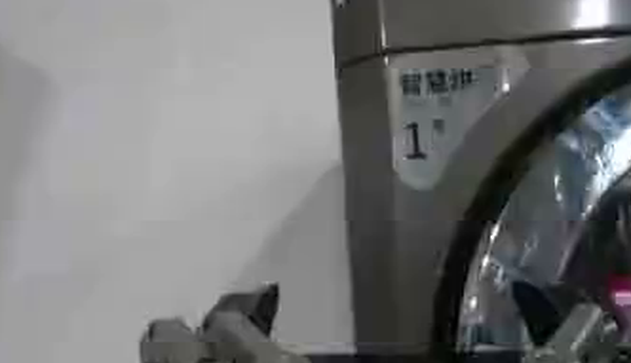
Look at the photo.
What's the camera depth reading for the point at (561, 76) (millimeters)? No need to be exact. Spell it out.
Five hundred forty-one millimetres
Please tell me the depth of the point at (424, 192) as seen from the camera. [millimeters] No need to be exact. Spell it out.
Five hundred thirty-three millimetres
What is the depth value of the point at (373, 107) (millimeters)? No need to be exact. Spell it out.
Five hundred fifty-five millimetres
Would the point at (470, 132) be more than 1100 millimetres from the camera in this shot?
No
